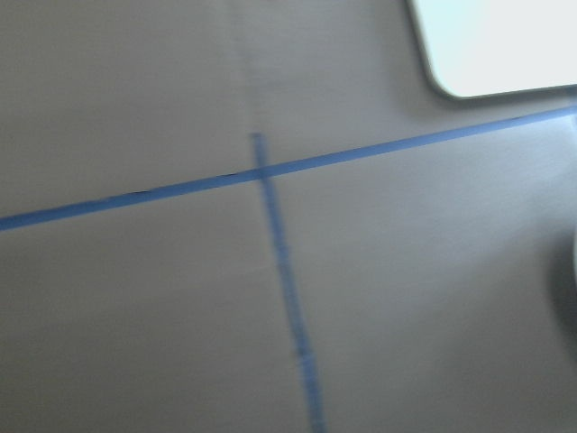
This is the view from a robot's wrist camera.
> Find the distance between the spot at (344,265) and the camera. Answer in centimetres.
37.8 cm
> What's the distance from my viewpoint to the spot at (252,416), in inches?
13.1 in
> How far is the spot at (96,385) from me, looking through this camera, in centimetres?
30.9 cm
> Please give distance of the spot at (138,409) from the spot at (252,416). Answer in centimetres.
8.8 cm
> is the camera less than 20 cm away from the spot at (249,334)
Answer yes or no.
no
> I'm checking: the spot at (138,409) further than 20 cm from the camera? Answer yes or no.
yes
